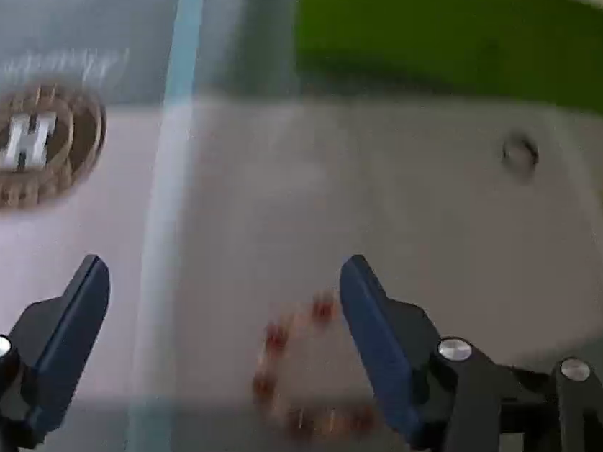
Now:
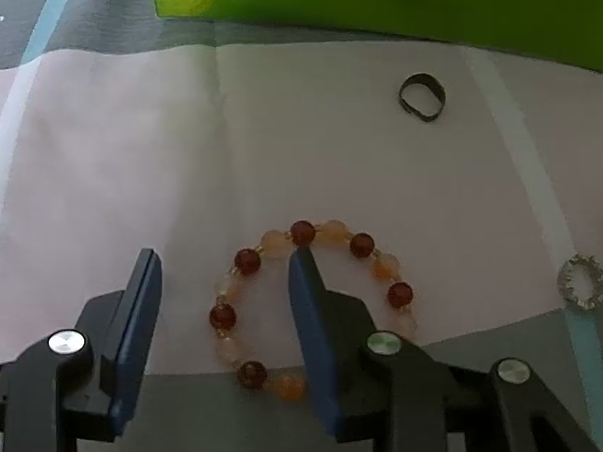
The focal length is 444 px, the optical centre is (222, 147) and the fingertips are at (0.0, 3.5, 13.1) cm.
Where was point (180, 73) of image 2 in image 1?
[323, 125]
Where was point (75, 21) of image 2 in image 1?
[213, 65]
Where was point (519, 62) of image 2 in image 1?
[583, 118]
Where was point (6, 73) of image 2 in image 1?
[149, 114]
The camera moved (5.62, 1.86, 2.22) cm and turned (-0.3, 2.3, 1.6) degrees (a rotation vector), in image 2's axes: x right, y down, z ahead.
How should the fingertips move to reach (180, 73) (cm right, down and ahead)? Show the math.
Same point in image 1: (323, 125)
Lens distortion: small
With the camera's turn undone = (323, 125) rotated by (0.3, -2.3, -1.6) degrees = (304, 120)
Disparity in x = 304 - 180 = 124 px
Pixels from centre = 304 - 222 = 82 px
Depth = (focal length * move right - pixels from centre * move ahead) / disparity = (444 * 5.62 - 82 * 2.22) / 124 = (2495.28 - 182.04) / 124 = 2313.24 / 124 = 18.7 cm
Right of the camera = (x - centre x) * depth / focal length = (180 - 222) * 18.7 / 444 = -1.8 cm
Down from the camera = (y - centre y) * depth / focal length = (73 - 147) * 18.7 / 444 = -3.1 cm
From the fingertips = (right, down, depth) - fingertips = (-1.8, -3.1, 18.7) - (0.0, 3.5, 13.1) = (-1.8, -6.6, 5.6) cm
Between the fingers? no
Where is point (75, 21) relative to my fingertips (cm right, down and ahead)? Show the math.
Same point in image 1: (213, 65)
Lens distortion: too large to triangulate
Estimated depth ≈ 20.5 cm
Right of the camera ≈ -7.3 cm
Down from the camera ≈ -6.3 cm
From the fingertips = (right, down, depth) - fingertips = (-7.3, -6.3, 20.5) - (0.0, 3.5, 13.1) = (-7.3, -9.8, 7.4) cm
Between the fingers? no
